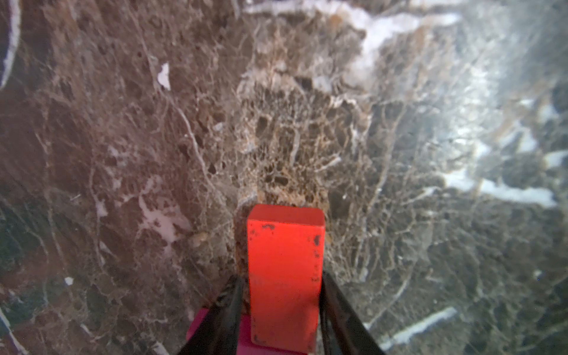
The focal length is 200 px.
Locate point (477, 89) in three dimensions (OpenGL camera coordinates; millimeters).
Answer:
(67, 26, -66)

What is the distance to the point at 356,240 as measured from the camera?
0.087 meters

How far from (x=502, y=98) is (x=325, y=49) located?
0.061 meters

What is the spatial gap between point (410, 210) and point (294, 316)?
63mm

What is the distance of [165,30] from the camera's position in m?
0.076

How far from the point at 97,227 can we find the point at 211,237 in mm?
66

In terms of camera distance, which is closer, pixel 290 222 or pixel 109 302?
pixel 290 222

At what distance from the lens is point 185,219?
0.098m

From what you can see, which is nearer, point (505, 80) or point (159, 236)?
point (505, 80)

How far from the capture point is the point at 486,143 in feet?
0.230

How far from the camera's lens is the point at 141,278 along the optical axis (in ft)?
0.371

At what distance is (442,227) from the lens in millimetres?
80

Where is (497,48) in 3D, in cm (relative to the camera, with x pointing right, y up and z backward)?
(7.0, 3.7, -6.3)

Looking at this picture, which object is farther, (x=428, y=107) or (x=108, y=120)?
(x=108, y=120)

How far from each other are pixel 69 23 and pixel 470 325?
0.695 ft

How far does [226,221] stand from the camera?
0.095m

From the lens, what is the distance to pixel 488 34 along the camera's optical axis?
2.46 inches
